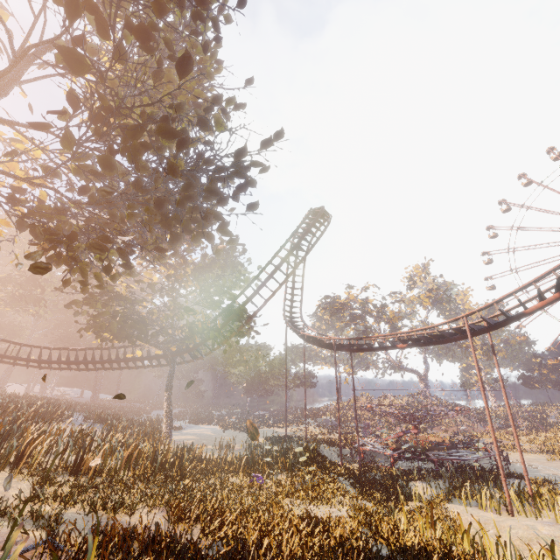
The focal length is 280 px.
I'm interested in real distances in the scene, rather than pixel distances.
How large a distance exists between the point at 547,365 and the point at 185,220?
9407 centimetres

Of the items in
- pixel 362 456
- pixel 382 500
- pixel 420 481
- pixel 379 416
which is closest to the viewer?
pixel 382 500

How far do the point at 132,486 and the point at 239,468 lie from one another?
947cm

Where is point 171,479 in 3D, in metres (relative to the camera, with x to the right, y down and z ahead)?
(-3.96, 7.29, 10.26)

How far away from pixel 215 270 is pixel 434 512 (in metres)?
24.9

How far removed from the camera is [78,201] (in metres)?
8.41

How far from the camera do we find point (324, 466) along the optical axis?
55.4 feet

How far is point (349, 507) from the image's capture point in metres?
10.3

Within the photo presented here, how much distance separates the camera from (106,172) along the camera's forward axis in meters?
6.23

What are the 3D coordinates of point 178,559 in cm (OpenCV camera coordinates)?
(-159, 441, 441)

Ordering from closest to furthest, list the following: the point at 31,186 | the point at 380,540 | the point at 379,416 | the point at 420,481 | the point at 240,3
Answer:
1. the point at 240,3
2. the point at 380,540
3. the point at 31,186
4. the point at 420,481
5. the point at 379,416

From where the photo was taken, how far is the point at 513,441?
1387 inches

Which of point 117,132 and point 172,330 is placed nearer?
point 117,132

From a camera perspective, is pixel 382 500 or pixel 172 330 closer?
pixel 382 500

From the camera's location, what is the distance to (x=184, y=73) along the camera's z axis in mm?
4816

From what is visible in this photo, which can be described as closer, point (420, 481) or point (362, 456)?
point (420, 481)

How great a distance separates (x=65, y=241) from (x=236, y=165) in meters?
5.84

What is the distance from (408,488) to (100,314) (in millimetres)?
21841

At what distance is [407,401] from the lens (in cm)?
5200

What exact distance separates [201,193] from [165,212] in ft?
3.55

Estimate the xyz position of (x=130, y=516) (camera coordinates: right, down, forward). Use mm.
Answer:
(-3680, 5838, 6906)

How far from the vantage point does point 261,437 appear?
3102cm

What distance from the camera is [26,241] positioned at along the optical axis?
141 feet
